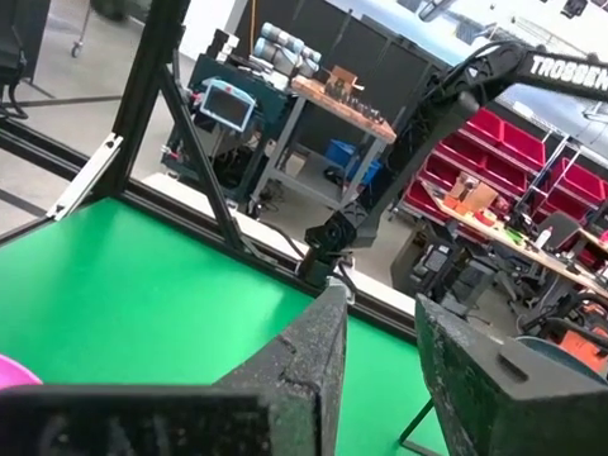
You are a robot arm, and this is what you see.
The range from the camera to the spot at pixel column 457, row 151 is 136 in.
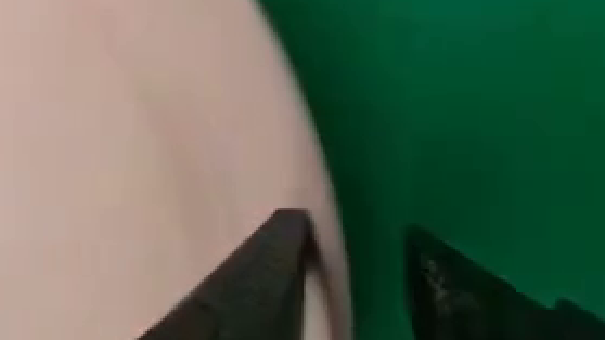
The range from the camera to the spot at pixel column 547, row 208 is 4 in.
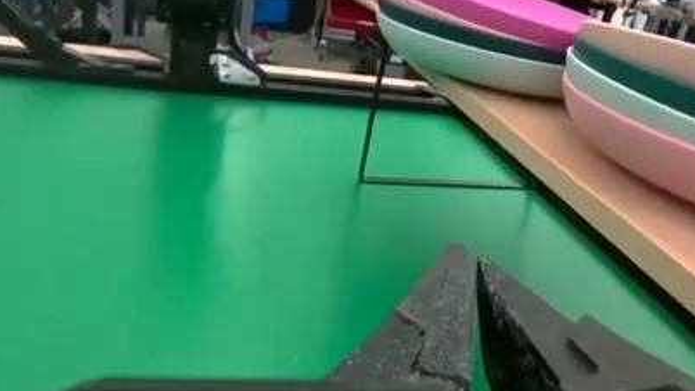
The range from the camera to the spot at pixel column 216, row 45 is 28 in.
